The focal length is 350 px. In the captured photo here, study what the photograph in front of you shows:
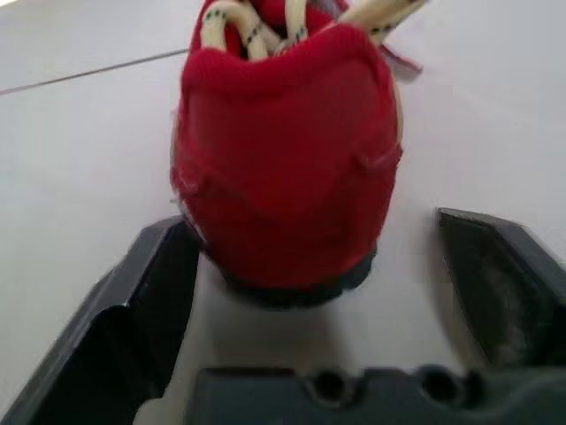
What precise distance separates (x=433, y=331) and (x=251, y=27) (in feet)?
0.279

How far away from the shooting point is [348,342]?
0.288 ft

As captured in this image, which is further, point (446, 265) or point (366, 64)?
point (446, 265)

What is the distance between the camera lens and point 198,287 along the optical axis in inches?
3.81

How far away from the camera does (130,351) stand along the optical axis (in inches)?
2.48

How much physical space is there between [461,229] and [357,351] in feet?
0.129

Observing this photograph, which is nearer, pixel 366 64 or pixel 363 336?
pixel 366 64

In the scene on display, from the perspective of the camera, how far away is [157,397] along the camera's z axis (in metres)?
0.068

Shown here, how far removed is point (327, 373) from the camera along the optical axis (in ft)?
0.182

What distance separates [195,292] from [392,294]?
2.12 inches

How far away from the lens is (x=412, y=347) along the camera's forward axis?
8.5cm

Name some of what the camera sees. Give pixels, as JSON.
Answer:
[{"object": "small red shoe", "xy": [283, 159]}]

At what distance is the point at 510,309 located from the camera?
0.067 m

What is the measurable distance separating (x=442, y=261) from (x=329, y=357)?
0.041 m

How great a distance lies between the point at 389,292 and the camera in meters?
0.093

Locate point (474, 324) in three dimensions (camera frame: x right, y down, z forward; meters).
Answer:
(0.044, 0.026, 0.077)

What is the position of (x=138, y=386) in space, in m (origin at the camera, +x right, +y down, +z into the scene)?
(-0.027, 0.033, 0.065)
